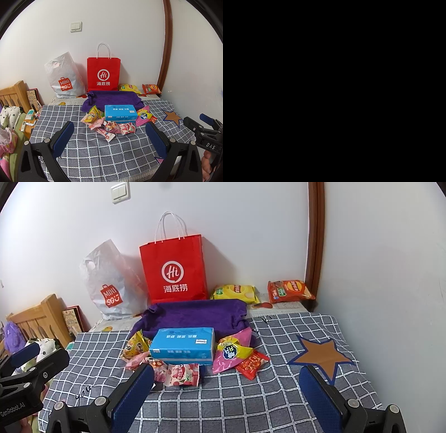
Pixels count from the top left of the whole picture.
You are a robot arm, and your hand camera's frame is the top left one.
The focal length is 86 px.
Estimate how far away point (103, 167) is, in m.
0.216
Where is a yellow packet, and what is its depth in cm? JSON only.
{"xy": [93, 115], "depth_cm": 35.9}
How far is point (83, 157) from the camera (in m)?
0.240
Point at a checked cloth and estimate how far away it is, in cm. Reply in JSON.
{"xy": [111, 151], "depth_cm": 27.3}
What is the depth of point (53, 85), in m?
0.519
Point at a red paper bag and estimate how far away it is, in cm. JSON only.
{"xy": [103, 74], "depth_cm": 58.1}
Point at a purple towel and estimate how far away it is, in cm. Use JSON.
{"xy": [113, 98], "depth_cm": 60.0}
